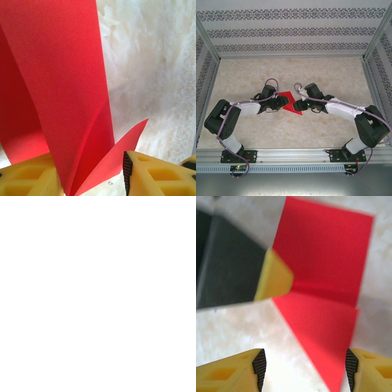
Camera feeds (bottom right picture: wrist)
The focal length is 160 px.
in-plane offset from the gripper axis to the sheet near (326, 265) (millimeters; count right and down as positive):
(24, -23)
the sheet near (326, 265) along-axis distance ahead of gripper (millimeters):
111
